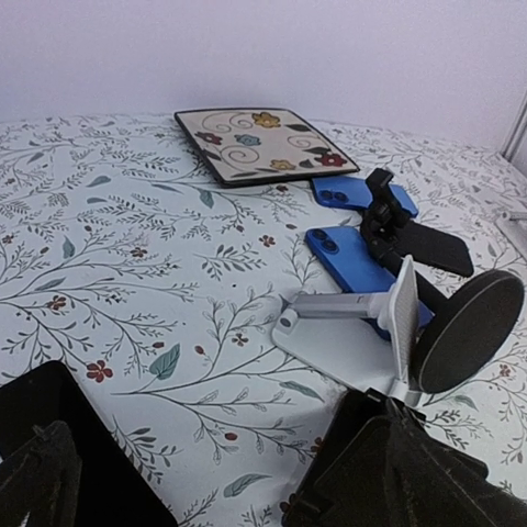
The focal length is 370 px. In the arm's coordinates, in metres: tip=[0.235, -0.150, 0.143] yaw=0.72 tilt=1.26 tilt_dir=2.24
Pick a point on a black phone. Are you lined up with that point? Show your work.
Black phone: at (44, 395)
Spot straight below the gripper: (197, 513)
Gap right in the picture ≈ -0.108 m
Gap up in the picture ≈ 0.064 m
Picture right, in the arm's axes = (cos(yaw), sin(yaw)) = (cos(0.72), sin(0.72)) = (0.752, 0.659)
Picture up, in the arm's axes = (-sin(yaw), cos(yaw)) = (-0.659, 0.752)
Move = gap right × picture right + gap up × picture up = -0.108 × (0.752, 0.659) + 0.064 × (-0.659, 0.752) = (-0.123, -0.023) m
Target = tip + move = (0.235, -0.150) + (-0.123, -0.023) = (0.112, -0.173) m
Distance to move = √((-0.123)² + (-0.023)²) = 0.125 m
Lined up (within 0.02 m)? 0.125 ≥ 0.02, so no
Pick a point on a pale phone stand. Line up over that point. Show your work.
Pale phone stand: at (320, 328)
Spot straight below the gripper: (197, 513)
Gap right in the picture ≈ 0.094 m
Gap up in the picture ≈ 0.146 m
Picture right, in the arm's axes = (cos(yaw), sin(yaw)) = (cos(0.72), sin(0.72)) = (0.752, 0.659)
Picture up, in the arm's axes = (-sin(yaw), cos(yaw)) = (-0.659, 0.752)
Move = gap right × picture right + gap up × picture up = 0.094 × (0.752, 0.659) + 0.146 × (-0.659, 0.752) = (-0.026, 0.172) m
Target = tip + move = (0.235, -0.150) + (-0.026, 0.172) = (0.209, 0.022) m
Distance to move = √((-0.026)² + 0.172²) = 0.174 m
Lined up to begin with (within 0.02 m)? 0.174 ≥ 0.02, so no
